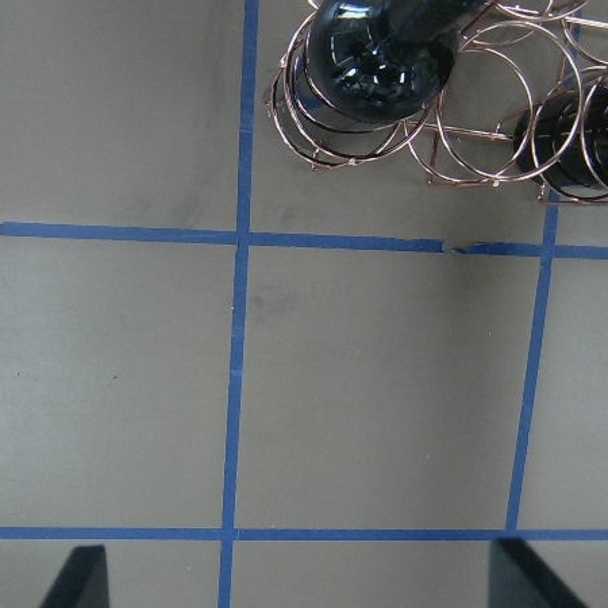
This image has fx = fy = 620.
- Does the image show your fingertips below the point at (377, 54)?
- Yes.
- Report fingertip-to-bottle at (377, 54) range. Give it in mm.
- That's about 214 mm.
